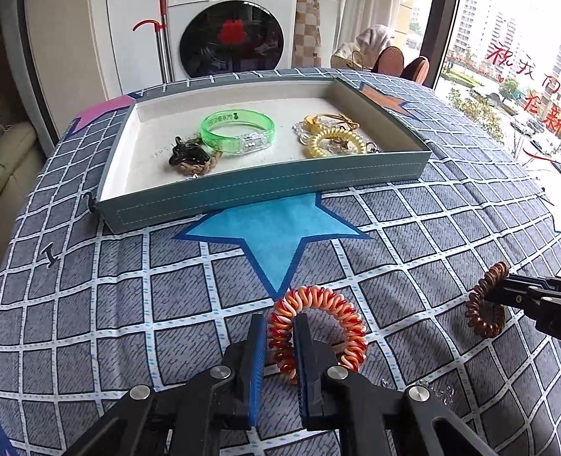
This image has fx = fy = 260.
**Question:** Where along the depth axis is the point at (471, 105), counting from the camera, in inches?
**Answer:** It's 138.7 inches away.

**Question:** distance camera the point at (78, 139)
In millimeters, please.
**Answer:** That's 295 millimeters.

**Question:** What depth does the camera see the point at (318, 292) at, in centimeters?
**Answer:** The depth is 13.0 centimeters.

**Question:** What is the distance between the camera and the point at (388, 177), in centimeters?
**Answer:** Looks like 22.7 centimeters.

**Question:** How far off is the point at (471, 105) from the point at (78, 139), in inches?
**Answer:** 215.3 inches or so.

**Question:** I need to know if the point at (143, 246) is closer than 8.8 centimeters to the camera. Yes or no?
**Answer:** no

